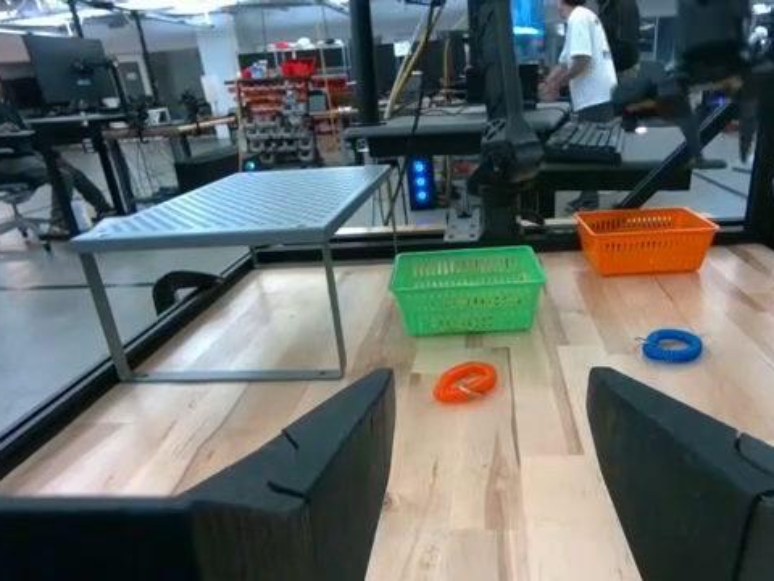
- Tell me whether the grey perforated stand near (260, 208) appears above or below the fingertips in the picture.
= above
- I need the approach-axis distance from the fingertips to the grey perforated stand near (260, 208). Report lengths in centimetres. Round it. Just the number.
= 38
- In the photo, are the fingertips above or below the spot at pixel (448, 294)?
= below
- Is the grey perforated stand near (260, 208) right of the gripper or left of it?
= left
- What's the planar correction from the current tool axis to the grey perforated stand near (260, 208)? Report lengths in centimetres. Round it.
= left by 18, down by 3
